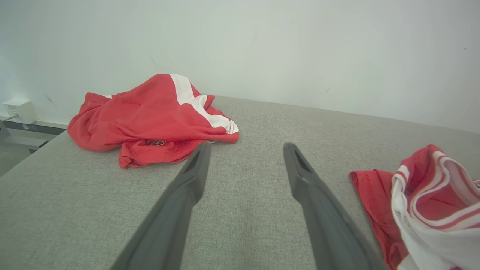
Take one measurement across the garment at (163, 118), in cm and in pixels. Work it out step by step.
Actual size ≈ 21.2 cm
Edges: (76, 142), (212, 106)
Apparent size = √((212 - 76)² + (142 - 106)²) = 141 px
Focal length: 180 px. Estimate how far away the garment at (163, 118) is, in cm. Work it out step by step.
Distance from the camera = focal length · actual size / apparent size = 180 · 21.2 / 141 = 27.1 cm
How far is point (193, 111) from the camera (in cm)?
28.8
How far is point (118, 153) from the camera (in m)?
0.245
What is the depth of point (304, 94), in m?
0.618
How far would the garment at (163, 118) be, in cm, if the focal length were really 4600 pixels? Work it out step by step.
Distance from the camera = focal length · actual size / apparent size = 4600 · 21.2 / 141 = 691.6 cm
